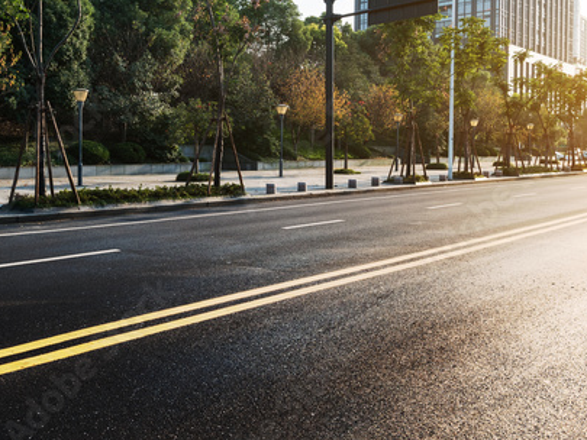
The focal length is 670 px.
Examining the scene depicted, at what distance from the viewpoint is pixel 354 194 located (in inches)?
989

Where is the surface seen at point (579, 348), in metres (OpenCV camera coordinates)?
(2.18, 0.99, 5.96)

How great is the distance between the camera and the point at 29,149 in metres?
32.6

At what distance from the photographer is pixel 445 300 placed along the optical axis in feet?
24.1

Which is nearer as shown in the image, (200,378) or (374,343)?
(200,378)

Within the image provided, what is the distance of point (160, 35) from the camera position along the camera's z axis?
39.4 meters

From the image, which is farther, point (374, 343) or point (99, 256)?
point (99, 256)

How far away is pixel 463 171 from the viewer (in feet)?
129

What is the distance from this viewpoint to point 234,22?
886 inches

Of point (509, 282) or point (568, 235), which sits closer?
point (509, 282)

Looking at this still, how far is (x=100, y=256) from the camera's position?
9.14m

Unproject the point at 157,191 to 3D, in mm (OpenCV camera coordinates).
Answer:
(-3956, -822, 18684)

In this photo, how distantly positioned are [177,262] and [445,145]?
177ft

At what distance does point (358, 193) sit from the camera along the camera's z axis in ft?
84.0

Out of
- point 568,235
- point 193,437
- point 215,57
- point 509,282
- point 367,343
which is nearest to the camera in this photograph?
point 193,437

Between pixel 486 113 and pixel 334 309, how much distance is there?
41080 millimetres

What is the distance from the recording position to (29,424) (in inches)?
139

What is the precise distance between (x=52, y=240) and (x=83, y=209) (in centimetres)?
491

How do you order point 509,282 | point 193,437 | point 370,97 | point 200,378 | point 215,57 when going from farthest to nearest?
point 370,97
point 215,57
point 509,282
point 200,378
point 193,437

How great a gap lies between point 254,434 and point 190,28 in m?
41.1

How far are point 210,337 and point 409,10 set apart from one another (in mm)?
18084

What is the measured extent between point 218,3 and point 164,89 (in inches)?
766

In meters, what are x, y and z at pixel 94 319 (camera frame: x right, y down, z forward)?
(-1.78, 0.88, 5.76)
